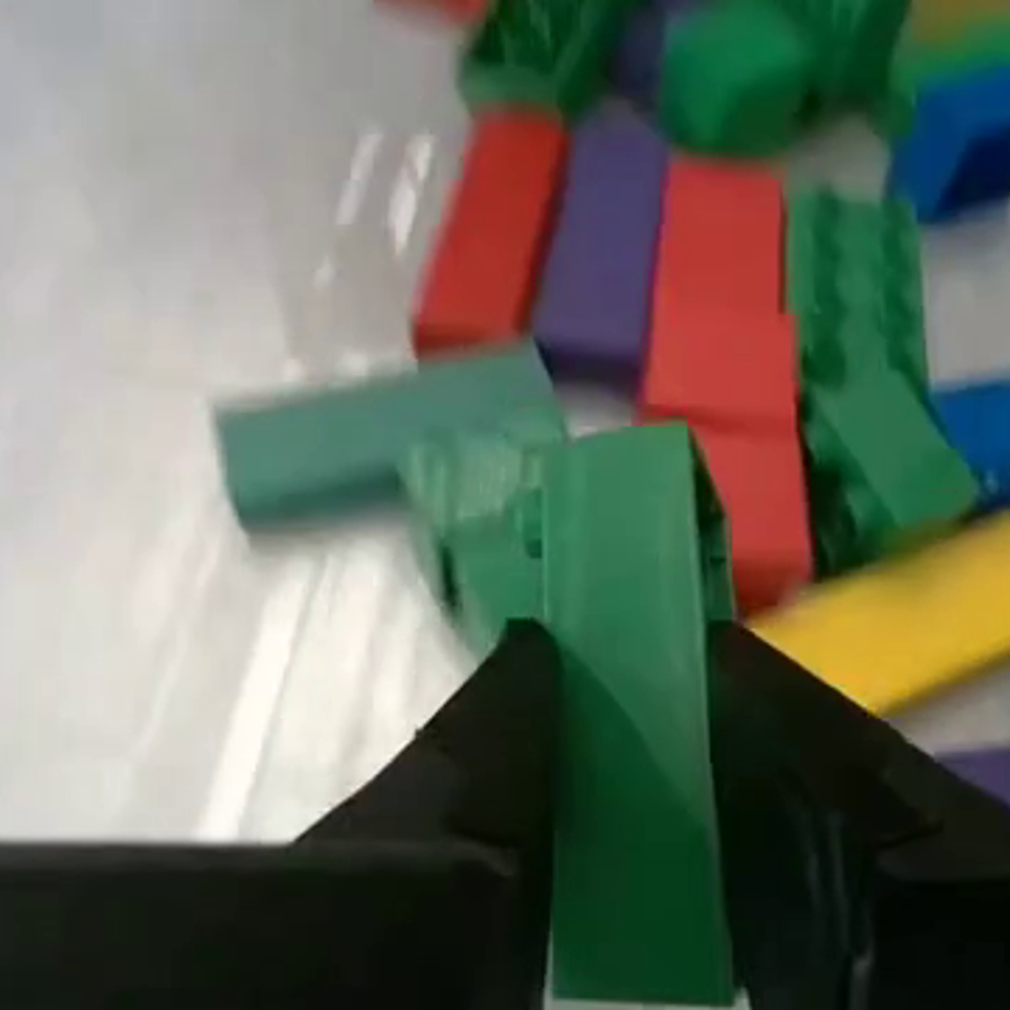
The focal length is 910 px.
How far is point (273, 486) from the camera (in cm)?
18.2
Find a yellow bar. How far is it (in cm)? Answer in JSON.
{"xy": [896, 629], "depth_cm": 17.2}
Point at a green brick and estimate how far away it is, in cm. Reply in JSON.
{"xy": [318, 444], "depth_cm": 18.8}
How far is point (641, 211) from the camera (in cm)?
22.3
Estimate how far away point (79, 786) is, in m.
0.168
